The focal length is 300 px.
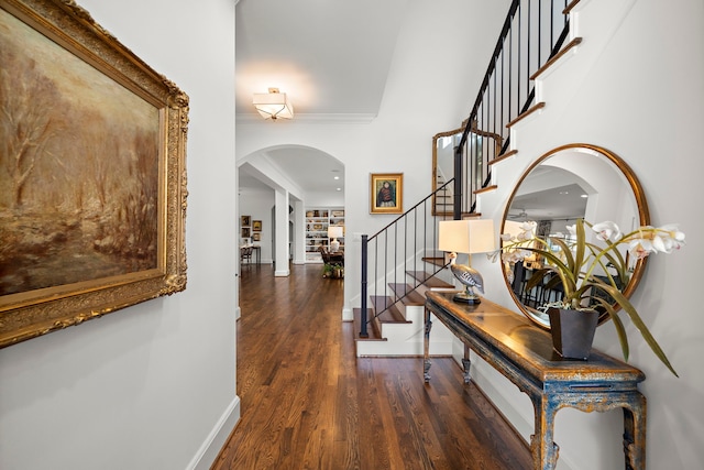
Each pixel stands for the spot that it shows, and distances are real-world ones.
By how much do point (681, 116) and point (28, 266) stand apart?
1908mm

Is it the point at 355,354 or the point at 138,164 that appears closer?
the point at 138,164

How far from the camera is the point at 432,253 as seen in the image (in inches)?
169

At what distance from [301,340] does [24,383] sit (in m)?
2.90

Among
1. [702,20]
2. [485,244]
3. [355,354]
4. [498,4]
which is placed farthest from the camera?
[498,4]

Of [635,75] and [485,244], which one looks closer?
[635,75]

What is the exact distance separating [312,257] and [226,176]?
34.1ft

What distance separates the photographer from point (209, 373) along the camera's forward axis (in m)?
1.61

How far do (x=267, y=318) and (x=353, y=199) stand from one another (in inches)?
82.9

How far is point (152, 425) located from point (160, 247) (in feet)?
2.23

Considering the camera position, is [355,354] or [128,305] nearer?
[128,305]

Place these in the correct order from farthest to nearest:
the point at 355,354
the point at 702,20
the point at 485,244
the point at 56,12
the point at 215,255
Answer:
the point at 355,354, the point at 485,244, the point at 215,255, the point at 702,20, the point at 56,12

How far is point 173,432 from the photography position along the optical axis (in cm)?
127

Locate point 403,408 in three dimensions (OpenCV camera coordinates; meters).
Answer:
(0.37, 1.24, 2.15)

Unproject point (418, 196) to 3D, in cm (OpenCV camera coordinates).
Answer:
(94, -54, 422)

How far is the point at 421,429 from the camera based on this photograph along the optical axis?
1920 mm

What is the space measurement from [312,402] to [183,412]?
1.07 m

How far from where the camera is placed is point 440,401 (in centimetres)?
225

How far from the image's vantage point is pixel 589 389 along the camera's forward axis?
1.08 metres

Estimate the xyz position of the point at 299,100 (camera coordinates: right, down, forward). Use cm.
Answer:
(-63, -161, 360)

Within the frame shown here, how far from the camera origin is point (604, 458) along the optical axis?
1268mm

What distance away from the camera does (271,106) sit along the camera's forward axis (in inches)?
128

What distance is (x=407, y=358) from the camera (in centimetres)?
303
